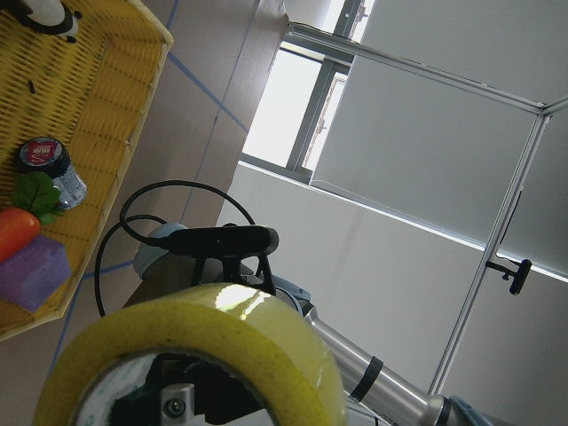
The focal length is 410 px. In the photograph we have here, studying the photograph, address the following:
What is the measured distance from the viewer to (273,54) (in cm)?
139.7

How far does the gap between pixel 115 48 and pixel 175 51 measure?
8.44 inches

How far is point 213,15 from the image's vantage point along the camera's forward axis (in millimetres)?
812

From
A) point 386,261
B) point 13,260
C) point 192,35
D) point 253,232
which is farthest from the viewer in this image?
point 386,261

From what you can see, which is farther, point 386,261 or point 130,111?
point 386,261

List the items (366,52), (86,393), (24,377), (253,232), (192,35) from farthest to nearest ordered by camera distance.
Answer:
(366,52) > (192,35) > (24,377) > (253,232) > (86,393)

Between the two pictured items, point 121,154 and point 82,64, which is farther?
point 121,154

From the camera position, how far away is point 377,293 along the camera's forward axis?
241.9cm

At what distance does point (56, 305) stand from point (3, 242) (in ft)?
0.479

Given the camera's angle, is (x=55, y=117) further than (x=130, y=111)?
No

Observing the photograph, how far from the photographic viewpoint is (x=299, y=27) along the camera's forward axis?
4.615ft

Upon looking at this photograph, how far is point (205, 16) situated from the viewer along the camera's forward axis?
2.554ft

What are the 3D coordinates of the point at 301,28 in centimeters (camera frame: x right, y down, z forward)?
(5.9, -63.5, 140.6)

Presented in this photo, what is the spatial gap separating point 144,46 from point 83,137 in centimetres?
13.8

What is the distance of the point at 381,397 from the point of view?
0.704 metres

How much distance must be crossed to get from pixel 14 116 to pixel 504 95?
140.0 cm

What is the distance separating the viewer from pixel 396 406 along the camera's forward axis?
69.9 cm

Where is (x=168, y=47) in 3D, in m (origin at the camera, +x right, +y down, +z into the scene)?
(-0.150, -0.217, 0.535)

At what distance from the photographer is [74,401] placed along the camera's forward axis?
0.719ft

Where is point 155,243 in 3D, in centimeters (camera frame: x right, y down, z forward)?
(-12.6, 2.8, 40.5)

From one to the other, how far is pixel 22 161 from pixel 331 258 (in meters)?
2.113

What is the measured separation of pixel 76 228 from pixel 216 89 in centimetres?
56.0

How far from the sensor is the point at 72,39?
16.08 inches
